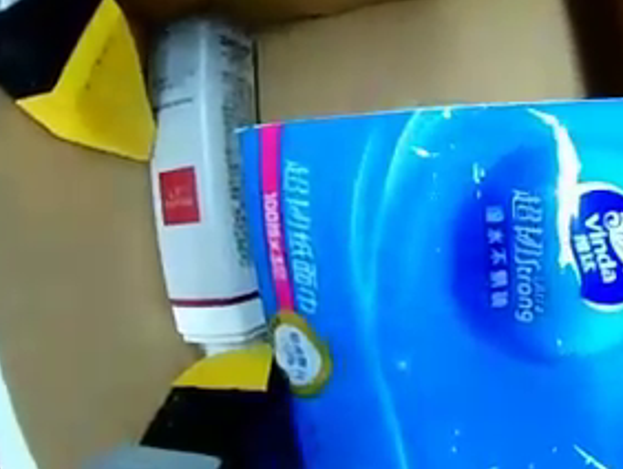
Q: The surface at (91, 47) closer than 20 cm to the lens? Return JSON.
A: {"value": true}
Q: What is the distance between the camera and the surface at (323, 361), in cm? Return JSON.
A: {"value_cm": 9}
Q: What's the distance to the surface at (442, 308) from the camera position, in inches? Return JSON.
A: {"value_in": 3}
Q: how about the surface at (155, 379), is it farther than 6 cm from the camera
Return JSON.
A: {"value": true}
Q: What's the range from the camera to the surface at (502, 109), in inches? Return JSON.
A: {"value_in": 3}
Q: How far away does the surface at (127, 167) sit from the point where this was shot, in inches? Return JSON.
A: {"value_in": 5}
